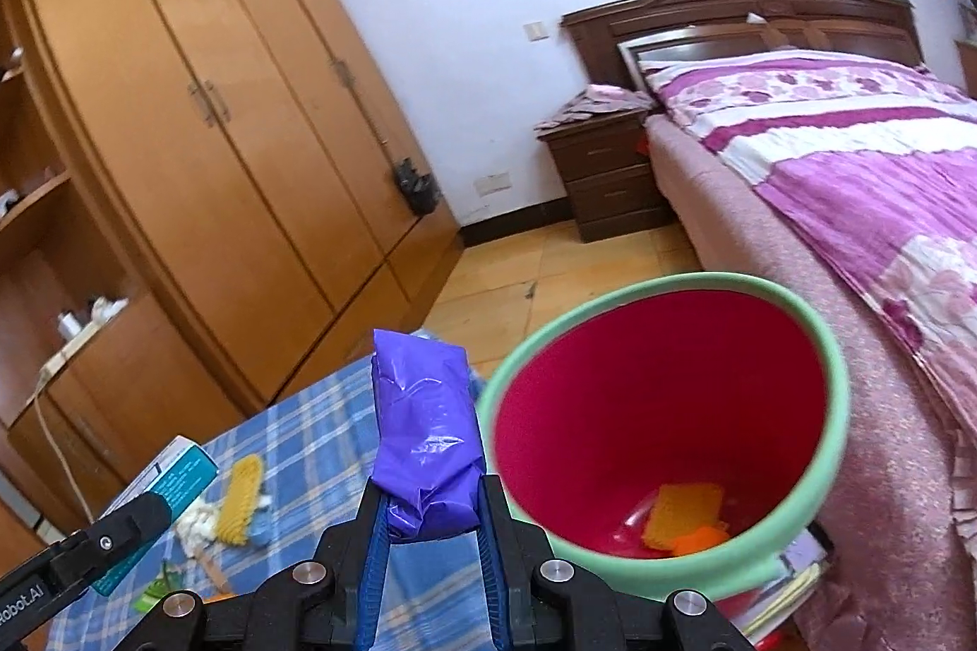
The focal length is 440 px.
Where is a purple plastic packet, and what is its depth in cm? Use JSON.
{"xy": [429, 465], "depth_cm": 11.5}
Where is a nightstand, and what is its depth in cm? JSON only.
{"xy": [609, 181], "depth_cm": 154.4}
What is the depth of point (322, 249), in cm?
128.5
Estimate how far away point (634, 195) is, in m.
1.545
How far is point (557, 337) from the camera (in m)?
0.338
